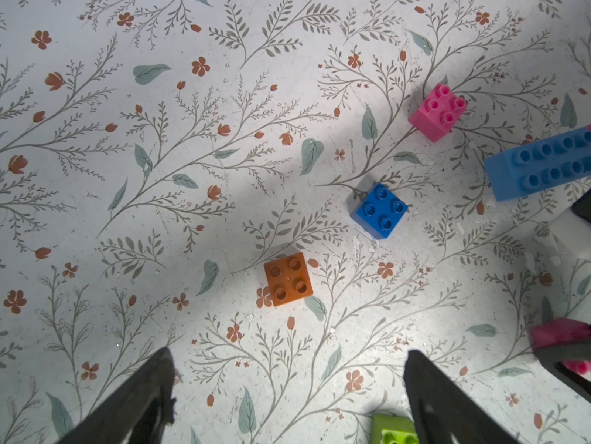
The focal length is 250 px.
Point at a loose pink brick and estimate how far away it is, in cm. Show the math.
Position in the image: (438, 111)
Edges: (424, 101), (454, 125)
Apparent size = sqrt((454 - 424)^2 + (125 - 101)^2) = 38 px
Physical size: about 3.1 cm
Depth = focal length * physical size / apparent size = 250 * 3.1 / 38 = 20.4 cm
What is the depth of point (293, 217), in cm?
21.5
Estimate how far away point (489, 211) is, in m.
0.223
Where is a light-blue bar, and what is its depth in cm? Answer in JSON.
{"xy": [545, 165], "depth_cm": 16.8}
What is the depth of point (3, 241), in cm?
20.1
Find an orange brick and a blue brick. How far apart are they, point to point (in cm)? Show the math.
Orange brick: at (288, 278), depth: about 18.9 cm
Blue brick: at (379, 209), depth: about 19.9 cm
Difference across the image: about 8.8 cm
Depth difference = 19.9 - 18.9 = 1.0 cm
Distance = sqrt(difference across the image^2 + depth difference^2) = sqrt(8.8^2 + 1.0^2) = 8.9 cm
